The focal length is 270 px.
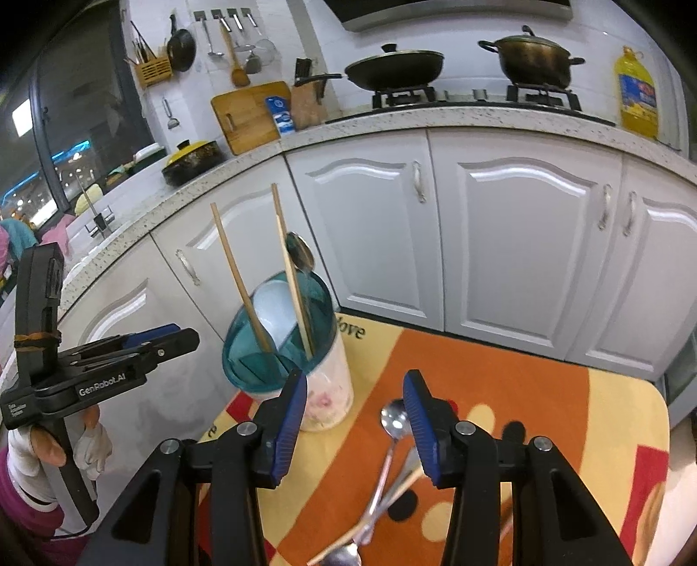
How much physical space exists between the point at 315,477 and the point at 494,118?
0.637 m

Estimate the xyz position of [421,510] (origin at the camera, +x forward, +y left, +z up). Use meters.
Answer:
(0.193, -0.066, -0.186)

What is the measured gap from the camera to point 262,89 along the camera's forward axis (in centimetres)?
80.0

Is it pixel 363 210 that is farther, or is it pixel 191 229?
pixel 363 210

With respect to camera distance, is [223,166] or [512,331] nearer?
[223,166]

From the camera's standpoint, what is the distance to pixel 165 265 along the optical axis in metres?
0.518

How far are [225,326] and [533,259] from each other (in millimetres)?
836

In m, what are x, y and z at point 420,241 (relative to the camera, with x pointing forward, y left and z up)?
(0.705, -0.193, 0.188)

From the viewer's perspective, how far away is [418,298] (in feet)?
2.854

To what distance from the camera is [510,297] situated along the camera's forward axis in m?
0.656

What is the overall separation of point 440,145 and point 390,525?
655 millimetres

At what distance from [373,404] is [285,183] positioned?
72.5 cm

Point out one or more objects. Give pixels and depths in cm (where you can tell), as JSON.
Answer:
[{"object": "crossed chopstick", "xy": [405, 485], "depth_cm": 21.3}, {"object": "patterned cloth", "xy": [544, 392], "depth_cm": 23.6}, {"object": "metal spoon", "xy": [394, 420], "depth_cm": 25.7}, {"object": "holder", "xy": [300, 361]}]

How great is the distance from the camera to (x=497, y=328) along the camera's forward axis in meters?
0.760

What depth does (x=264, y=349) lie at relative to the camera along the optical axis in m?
0.278

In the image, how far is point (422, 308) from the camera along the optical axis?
0.892 meters

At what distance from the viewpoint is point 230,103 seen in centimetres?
73.0

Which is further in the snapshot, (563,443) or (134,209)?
(134,209)
